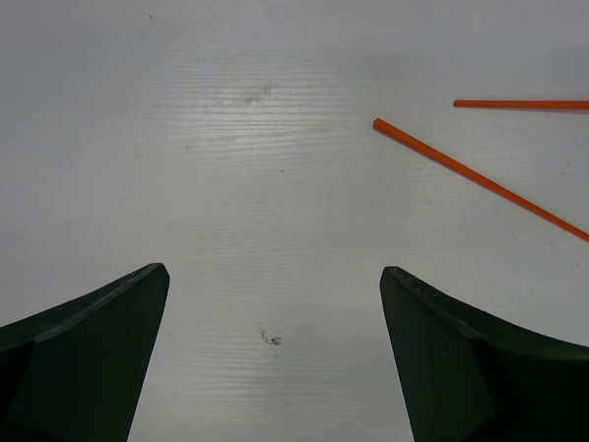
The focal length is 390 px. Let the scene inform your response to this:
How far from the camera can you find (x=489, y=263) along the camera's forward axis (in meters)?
0.29

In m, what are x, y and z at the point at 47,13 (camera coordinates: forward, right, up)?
(0.299, -0.194, 0.164)

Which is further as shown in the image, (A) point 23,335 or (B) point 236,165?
(B) point 236,165

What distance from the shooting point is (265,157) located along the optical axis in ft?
0.96

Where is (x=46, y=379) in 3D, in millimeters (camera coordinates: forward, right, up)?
(75, -50, -32)

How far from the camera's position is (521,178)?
0.936 feet

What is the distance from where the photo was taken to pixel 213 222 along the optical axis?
11.58 inches

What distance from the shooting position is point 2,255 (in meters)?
0.30

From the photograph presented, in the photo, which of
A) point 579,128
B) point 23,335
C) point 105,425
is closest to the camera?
point 23,335

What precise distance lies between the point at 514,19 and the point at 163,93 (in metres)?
0.27

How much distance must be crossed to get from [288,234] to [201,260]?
70mm

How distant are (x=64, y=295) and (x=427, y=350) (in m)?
0.29

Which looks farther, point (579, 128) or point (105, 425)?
point (579, 128)

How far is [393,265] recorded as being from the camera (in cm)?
28.9

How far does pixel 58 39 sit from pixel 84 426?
315mm

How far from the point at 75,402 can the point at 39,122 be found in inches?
11.34

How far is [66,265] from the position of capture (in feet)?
0.98

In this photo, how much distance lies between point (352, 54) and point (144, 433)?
33.5cm

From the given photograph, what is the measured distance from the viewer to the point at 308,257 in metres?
0.29

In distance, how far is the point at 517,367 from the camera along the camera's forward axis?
0.06 meters

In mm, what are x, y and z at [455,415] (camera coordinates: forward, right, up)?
(85, 36, -44)

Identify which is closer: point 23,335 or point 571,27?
point 23,335

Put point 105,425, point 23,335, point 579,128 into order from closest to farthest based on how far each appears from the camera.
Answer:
point 23,335
point 105,425
point 579,128
